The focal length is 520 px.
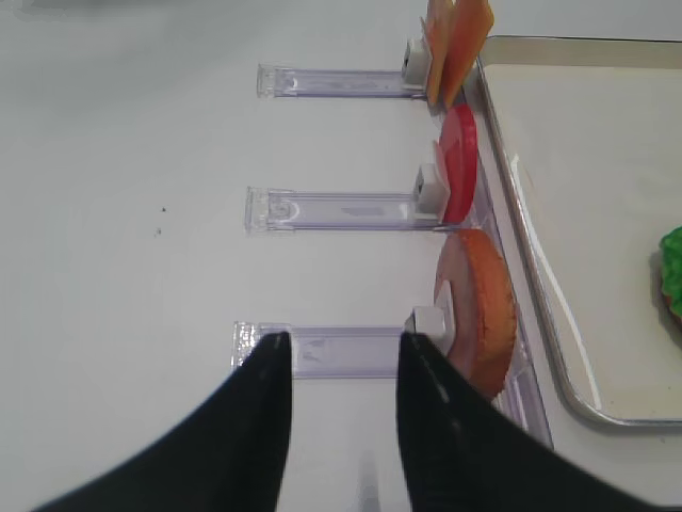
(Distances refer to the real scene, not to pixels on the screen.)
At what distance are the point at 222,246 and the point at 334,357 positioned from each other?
0.116m

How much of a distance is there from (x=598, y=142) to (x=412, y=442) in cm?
42.3

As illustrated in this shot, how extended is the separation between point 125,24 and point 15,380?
0.369 meters

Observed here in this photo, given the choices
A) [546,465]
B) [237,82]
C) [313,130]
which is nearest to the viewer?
[546,465]

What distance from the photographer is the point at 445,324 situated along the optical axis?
0.969ft

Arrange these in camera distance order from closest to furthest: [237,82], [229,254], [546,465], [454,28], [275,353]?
1. [546,465]
2. [275,353]
3. [229,254]
4. [454,28]
5. [237,82]

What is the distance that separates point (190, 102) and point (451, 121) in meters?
0.236

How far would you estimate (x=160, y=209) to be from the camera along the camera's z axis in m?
0.393

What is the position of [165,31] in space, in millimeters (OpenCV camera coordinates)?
(-176, -201, 525)

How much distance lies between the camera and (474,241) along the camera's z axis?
0.272 metres

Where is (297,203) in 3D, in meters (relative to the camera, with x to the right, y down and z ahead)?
(-0.034, -0.023, 0.401)

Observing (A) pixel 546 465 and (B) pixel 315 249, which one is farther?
(B) pixel 315 249

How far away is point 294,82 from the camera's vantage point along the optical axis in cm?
48.5

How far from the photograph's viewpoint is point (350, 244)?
0.382 meters

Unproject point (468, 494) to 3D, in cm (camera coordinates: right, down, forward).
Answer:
(1.5, 3.1, 6.2)

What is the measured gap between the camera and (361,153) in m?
0.436

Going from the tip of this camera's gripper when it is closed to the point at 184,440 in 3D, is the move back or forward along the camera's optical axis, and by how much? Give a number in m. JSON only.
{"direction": "back", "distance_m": 0.046}

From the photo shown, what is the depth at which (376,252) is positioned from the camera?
0.379m

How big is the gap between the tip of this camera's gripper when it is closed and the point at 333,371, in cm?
21.2

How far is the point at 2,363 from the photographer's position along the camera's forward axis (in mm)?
320

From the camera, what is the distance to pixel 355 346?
33.5cm

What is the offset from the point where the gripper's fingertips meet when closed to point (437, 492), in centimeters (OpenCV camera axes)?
(1.4, 1.2, -4.0)

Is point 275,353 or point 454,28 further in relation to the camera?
point 454,28

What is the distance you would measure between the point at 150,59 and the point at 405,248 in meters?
0.309

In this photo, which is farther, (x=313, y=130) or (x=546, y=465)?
(x=313, y=130)

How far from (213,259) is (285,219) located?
6.1 centimetres

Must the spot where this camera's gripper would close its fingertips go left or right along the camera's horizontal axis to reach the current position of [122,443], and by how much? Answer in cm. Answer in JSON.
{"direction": "left", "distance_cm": 12.4}
